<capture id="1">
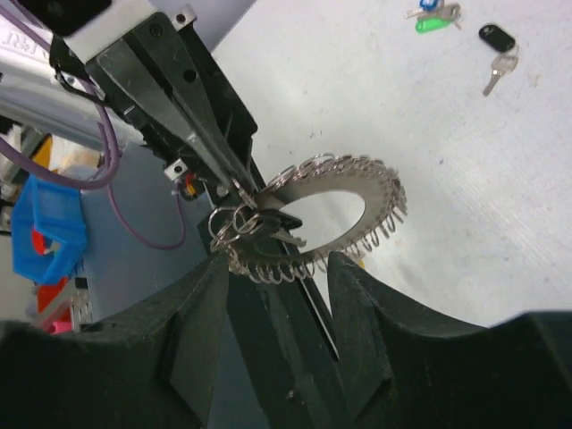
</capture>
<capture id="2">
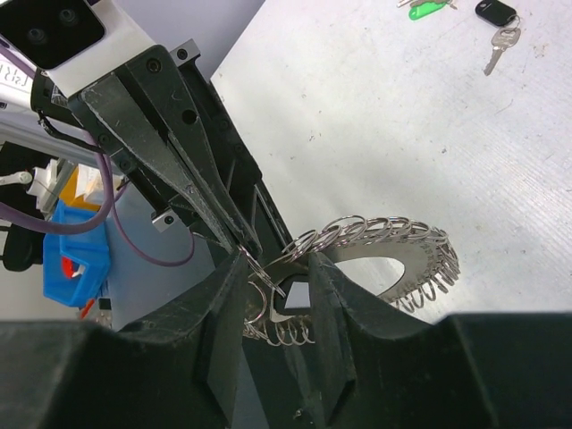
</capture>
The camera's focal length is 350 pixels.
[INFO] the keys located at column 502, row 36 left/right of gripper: Right
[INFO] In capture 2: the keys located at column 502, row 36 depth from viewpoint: 372 mm
